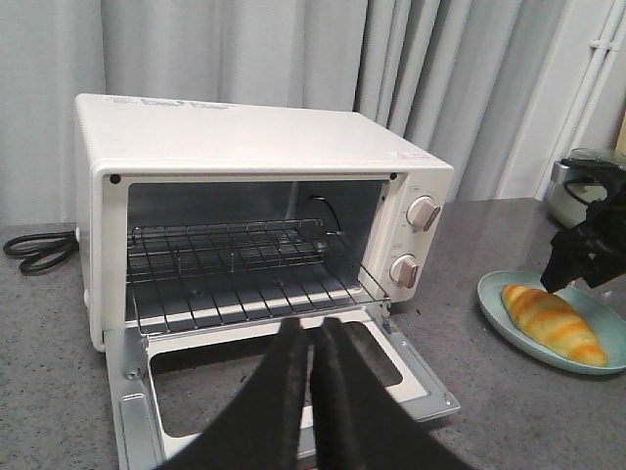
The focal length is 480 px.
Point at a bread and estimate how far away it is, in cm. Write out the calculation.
Location: (544, 317)
Opposite edges: (543, 345), (568, 304)
Apparent size = √((568 − 543)² + (345 − 304)²) = 48 px
True size ≈ 6.2 cm
Depth = focal length × true size ÷ apparent size = 480 × 6.2 ÷ 48 = 62.0 cm
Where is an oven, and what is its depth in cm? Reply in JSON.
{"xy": [231, 219], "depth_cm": 62.0}
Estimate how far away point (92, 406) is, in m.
0.410
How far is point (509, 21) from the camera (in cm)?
86.4
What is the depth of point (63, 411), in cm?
40.1
